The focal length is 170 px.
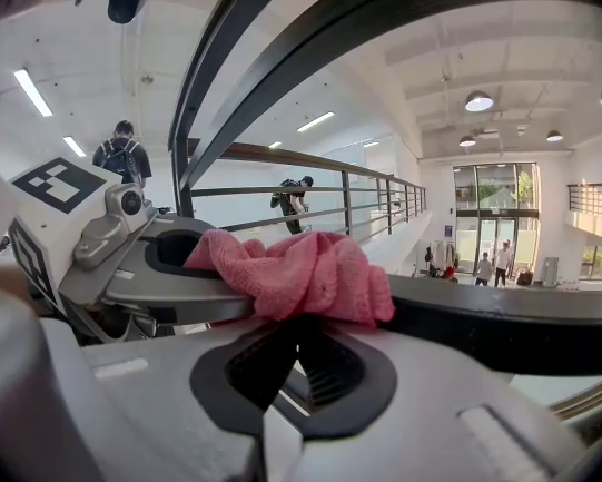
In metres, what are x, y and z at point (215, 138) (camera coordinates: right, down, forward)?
(-0.111, -0.132, 0.182)

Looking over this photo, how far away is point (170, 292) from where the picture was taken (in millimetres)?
83

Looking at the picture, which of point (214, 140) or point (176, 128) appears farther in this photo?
point (176, 128)

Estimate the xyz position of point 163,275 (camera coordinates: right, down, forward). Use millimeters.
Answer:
(-86, 23, 87)

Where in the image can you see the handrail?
[515, 312]

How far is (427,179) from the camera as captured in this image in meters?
5.19

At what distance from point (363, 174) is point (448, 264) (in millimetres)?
6181

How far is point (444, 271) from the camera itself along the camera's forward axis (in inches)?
204.34

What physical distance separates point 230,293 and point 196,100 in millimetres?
432

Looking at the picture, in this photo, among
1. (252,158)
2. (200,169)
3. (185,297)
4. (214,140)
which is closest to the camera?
(185,297)

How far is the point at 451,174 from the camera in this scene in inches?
180.78

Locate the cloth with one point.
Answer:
(304, 273)

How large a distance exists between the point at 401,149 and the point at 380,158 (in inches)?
25.04

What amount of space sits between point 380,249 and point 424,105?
4560 mm

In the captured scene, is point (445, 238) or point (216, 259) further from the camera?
point (445, 238)

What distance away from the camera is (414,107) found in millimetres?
3242

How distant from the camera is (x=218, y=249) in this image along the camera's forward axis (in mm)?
97

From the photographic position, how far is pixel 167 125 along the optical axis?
310.1 cm

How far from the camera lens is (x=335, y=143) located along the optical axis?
4623 millimetres
